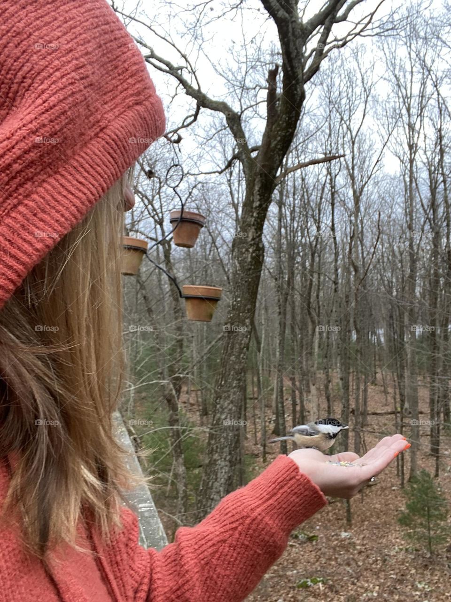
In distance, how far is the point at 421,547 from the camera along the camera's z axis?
4.00m

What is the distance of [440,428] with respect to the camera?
4.18 metres

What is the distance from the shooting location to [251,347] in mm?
4898

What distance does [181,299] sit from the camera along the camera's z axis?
5.18m

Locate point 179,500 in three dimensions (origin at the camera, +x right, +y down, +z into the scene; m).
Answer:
(-0.49, 2.09, 4.41)

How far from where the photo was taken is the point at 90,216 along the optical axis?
429 millimetres

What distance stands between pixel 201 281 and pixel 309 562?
3113 mm

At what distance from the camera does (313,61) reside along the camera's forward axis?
2416 mm

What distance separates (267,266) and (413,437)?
2.53 m

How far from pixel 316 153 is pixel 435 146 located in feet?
5.18

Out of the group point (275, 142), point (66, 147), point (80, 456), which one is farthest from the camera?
point (275, 142)

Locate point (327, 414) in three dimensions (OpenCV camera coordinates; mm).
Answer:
(829, 920, 3404)

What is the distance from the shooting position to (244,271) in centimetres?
267

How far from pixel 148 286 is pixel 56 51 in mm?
5684

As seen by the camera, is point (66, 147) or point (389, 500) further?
point (389, 500)

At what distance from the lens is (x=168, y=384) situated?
466 cm

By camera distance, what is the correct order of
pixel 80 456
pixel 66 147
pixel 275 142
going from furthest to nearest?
pixel 275 142 → pixel 80 456 → pixel 66 147

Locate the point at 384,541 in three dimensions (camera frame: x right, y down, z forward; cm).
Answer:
(164, 248, 434)

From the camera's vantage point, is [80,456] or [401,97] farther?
[401,97]

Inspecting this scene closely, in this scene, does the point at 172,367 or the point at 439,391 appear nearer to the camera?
the point at 439,391

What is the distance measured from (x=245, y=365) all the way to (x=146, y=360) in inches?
75.4

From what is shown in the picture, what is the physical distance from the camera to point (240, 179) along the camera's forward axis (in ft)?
12.4

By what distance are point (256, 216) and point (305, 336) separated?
45.3 inches
